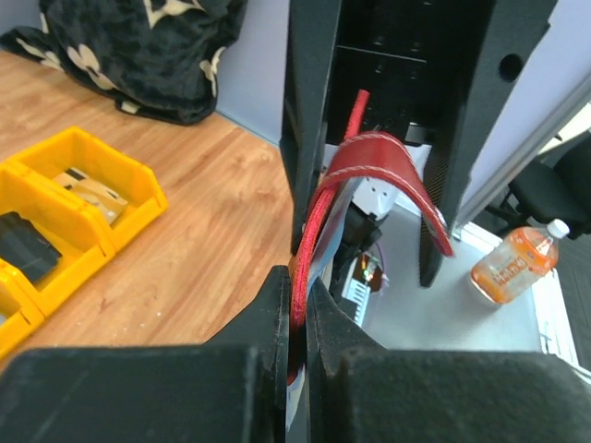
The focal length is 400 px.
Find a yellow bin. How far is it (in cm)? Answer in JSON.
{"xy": [73, 149], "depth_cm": 61.5}
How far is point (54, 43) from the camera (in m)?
0.76
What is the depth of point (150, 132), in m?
0.77
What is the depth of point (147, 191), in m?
0.62
